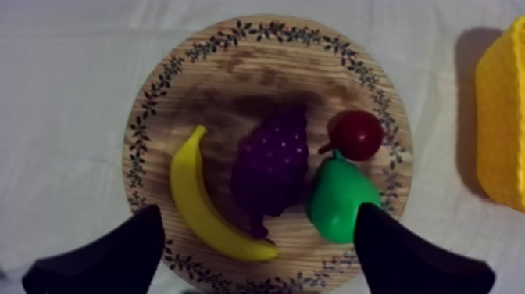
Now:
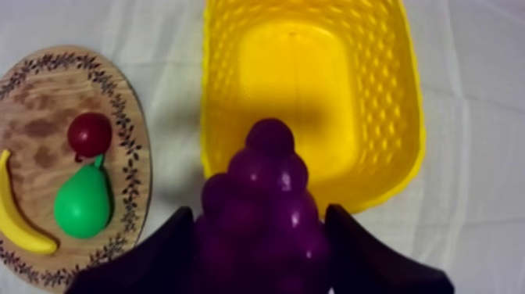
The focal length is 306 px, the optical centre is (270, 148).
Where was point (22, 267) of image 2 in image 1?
[203, 275]
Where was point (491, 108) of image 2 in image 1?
out of view
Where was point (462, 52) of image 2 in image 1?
out of view
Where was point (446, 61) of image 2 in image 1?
out of view
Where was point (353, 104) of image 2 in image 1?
out of view
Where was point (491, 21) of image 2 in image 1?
out of view
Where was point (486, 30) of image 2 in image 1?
out of view
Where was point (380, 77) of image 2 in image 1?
out of view
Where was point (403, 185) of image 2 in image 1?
out of view
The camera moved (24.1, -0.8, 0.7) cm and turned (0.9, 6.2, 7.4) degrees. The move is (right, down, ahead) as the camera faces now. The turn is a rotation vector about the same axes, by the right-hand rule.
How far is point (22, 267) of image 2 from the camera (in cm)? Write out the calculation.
Same point in image 1: (203, 275)
Lens distortion: too large to triangulate
Depth ≈ 27.5 cm
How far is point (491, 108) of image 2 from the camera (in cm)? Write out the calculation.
Same point in image 1: out of view, so can't triangulate
Depth ≈ 34.2 cm
